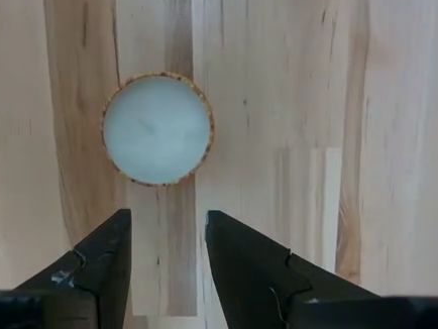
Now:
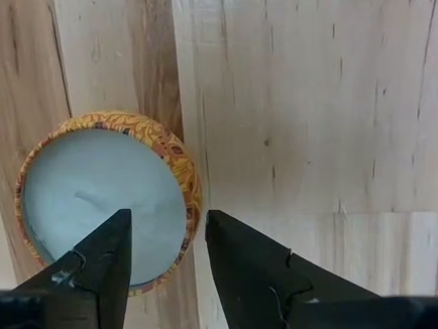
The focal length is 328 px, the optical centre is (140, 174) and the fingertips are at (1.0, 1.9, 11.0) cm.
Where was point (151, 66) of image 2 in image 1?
[176, 51]
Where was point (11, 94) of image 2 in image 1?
[77, 61]
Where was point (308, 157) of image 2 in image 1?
[268, 111]
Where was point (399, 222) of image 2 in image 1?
[319, 155]
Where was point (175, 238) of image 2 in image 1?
[198, 152]
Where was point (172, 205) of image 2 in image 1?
[198, 132]
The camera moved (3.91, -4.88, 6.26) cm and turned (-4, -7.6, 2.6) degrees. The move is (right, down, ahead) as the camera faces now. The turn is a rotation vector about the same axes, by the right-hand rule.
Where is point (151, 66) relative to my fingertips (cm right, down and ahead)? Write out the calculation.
Same point in image 1: (176, 51)
Lens distortion: small
With the camera's turn undone = (176, 51) rotated by (4, 7.6, -2.6) degrees = (216, 18)
Parallax in x = 216 − 151 = 65 px
Pixels from centre = 216 − 140 = 76 px
Depth = (focal length × move right − pixels from centre × move ahead) ÷ parallax = (328 × 3.91 − 76 × 6.26) ÷ 65 = (1282.48 − 475.76) ÷ 65 = 806.72 ÷ 65 = 12.4 cm
Right of the camera = (x − centre x) × depth ÷ focal length = (151 − 140) × 12.4 ÷ 328 = 0.4 cm
Down from the camera = (y − centre y) × depth ÷ focal length = (66 − 174) × 12.4 ÷ 328 = -4.1 cm
Offset = (right, down, depth) − fingertips = (0.4, -4.1, 12.4) − (1.0, 1.9, 11.0) = (-0.6, -6.0, 1.4) cm
If I closed now, would that point be between the fingertips? no
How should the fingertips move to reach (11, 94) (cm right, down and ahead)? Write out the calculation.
Same point in image 1: (77, 61)
Lens distortion: small
With the camera's turn undone = (77, 61) rotated by (4, 7.6, -2.6) degrees = (115, 39)
Parallax in x = 115 − 11 = 104 px
Pixels from centre = 115 − 140 = -25 px
Depth = (focal length × move right − pixels from centre × move ahead) ÷ parallax = (328 × 3.91 − (-25) × 6.26) ÷ 104 = (1282.48 − (-156.5)) ÷ 104 = 1438.98 ÷ 104 = 13.8 cm
Right of the camera = (x − centre x) × depth ÷ focal length = (11 − 140) × 13.8 ÷ 328 = -5.4 cm
Down from the camera = (y − centre y) × depth ÷ focal length = (94 − 174) × 13.8 ÷ 328 = -3.4 cm
Offset = (right, down, depth) − fingertips = (-5.4, -3.4, 13.8) − (1.0, 1.9, 11.0) = (-6.4, -5.3, 2.8) cm
If I closed now, would that point be between the fingertips? no
